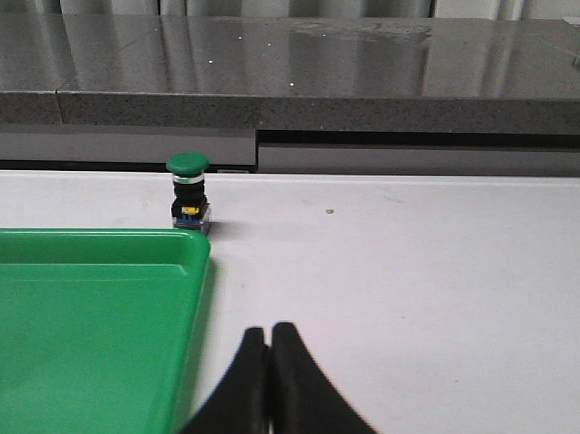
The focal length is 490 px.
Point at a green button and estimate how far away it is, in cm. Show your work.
Location: (187, 164)
Endpoints: (166, 164), (208, 164)
Size in the image = 208 - 166 = 42 px
Real size ≈ 3.7 cm
Distance from the camera = focal length × real size / size in the image = 490 × 3.7 / 42 = 43.2 cm
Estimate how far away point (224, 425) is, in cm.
7.4
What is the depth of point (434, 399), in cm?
31.3
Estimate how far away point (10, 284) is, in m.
0.408
